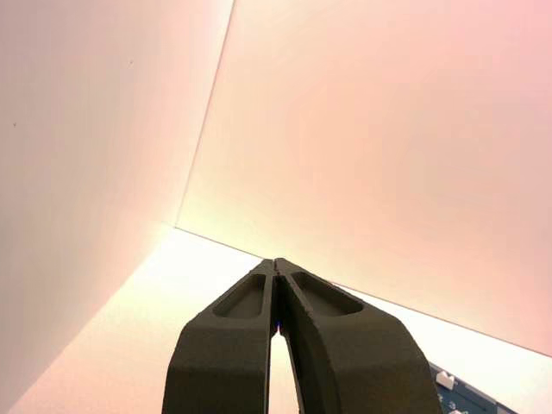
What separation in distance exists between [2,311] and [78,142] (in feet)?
0.509

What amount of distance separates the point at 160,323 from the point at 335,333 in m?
0.497

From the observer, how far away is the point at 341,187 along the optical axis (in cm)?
73.1

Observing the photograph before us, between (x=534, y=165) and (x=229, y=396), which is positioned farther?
(x=534, y=165)

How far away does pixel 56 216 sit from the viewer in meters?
0.323

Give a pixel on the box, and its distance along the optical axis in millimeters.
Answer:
[463, 397], 461 millimeters

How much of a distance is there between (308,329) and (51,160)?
283 millimetres

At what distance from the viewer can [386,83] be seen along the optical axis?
66.0 centimetres

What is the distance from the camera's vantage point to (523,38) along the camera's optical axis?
612 mm

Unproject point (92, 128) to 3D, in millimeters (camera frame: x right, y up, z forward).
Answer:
(-171, 73, 337)

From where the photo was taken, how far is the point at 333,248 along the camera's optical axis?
77.4cm

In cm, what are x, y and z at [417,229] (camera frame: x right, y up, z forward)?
(27.1, -4.4, 73.7)

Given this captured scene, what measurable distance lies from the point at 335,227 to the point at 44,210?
554 mm

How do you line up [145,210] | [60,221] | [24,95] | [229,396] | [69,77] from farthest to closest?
[145,210] > [60,221] > [69,77] > [24,95] > [229,396]

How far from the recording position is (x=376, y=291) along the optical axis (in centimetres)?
79.3

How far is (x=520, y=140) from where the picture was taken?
66.0 cm

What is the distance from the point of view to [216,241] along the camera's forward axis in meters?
0.795

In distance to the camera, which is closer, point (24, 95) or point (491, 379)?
point (24, 95)
